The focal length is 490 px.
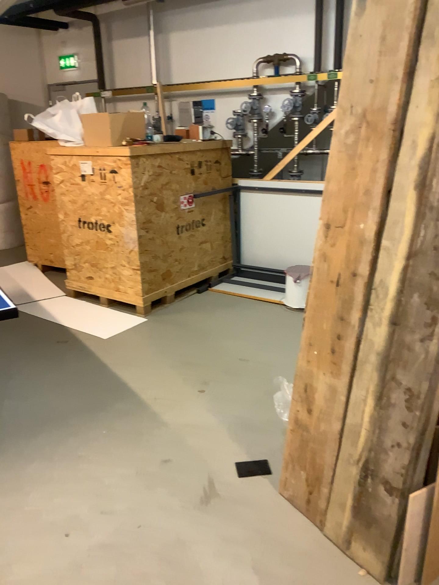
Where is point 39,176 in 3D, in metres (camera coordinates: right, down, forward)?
(-1.66, -1.02, 4.48)

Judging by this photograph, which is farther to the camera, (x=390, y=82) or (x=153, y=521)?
(x=153, y=521)

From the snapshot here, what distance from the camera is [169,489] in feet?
7.00

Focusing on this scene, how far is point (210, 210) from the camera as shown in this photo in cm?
473

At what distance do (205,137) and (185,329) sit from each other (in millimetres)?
2060

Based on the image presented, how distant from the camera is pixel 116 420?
2.65 meters

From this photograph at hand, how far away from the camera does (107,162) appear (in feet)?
12.7

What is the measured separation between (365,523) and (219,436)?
94 cm

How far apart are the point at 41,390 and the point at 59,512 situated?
42.6 inches

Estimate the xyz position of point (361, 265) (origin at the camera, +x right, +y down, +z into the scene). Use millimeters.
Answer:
(492, -72, 1673)

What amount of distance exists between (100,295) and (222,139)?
1.94m

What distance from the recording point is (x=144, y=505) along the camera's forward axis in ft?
6.72

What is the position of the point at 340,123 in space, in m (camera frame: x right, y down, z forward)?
(0.43, -0.58, 1.72)

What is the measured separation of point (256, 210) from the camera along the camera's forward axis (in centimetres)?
490

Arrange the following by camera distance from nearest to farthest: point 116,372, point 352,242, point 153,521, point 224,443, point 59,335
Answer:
point 352,242 < point 153,521 < point 224,443 < point 116,372 < point 59,335

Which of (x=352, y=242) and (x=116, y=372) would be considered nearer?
(x=352, y=242)

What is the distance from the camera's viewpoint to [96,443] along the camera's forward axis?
2457 mm

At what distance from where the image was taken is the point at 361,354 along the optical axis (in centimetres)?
169

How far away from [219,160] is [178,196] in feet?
2.28

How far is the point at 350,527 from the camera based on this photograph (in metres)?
1.77

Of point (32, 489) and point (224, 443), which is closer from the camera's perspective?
point (32, 489)

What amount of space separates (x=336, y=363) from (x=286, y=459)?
54 centimetres

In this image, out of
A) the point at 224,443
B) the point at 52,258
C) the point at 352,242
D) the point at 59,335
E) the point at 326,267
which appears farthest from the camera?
the point at 52,258
